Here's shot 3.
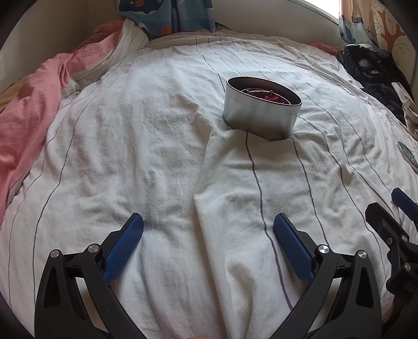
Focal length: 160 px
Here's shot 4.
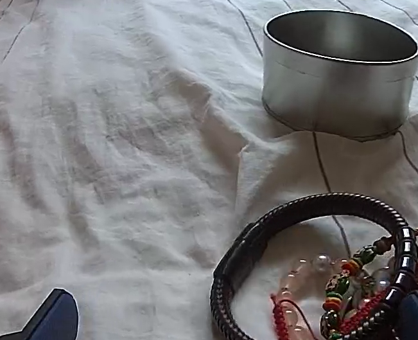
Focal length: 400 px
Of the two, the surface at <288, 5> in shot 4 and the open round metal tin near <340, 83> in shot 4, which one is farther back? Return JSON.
{"value": "surface at <288, 5> in shot 4"}
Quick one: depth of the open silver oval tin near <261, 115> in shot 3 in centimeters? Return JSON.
{"value_cm": 15.2}
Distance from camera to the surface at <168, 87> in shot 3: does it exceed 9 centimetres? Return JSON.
{"value": true}
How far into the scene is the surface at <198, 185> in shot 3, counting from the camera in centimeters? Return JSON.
{"value_cm": 11.8}
